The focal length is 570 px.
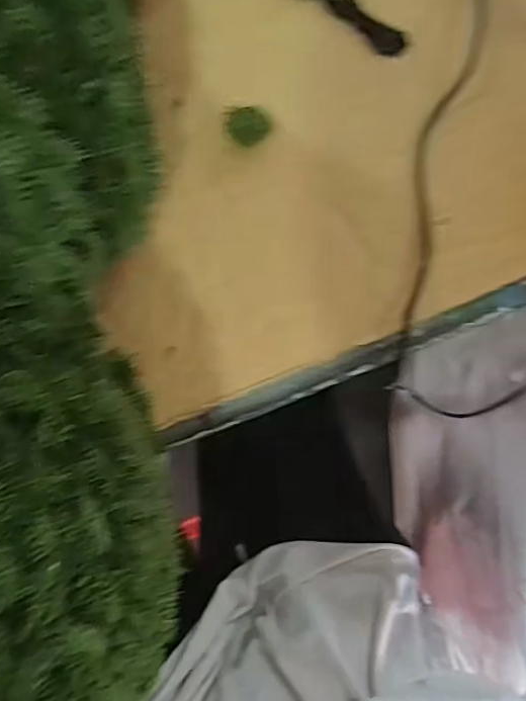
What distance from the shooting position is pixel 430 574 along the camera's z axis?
74.7cm

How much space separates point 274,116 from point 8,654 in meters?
0.338

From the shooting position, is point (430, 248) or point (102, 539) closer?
point (102, 539)

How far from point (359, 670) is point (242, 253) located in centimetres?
31.6

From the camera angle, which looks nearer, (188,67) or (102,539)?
(102,539)

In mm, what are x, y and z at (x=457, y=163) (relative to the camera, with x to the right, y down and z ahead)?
(126, -119, 393)

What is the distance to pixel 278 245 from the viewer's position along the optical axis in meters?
0.375

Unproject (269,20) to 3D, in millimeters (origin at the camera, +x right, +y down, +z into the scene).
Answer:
(3, -205, 390)

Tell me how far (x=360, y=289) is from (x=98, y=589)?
0.242m

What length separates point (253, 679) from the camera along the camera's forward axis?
412 millimetres

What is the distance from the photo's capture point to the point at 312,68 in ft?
1.278

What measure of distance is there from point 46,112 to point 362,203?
0.211 metres

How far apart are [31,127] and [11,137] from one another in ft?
0.034

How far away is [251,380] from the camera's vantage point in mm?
353

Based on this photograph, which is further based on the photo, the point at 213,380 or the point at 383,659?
the point at 383,659

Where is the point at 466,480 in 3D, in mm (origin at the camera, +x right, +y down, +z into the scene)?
(251, 164, 691)

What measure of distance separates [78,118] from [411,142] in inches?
8.91

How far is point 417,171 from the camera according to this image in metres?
0.387

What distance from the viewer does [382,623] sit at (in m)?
0.427

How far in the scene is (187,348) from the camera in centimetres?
35.1

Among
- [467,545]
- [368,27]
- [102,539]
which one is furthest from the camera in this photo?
[467,545]

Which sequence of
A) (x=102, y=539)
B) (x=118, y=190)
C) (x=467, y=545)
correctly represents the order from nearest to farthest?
(x=102, y=539) < (x=118, y=190) < (x=467, y=545)

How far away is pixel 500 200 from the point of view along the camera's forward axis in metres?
0.396
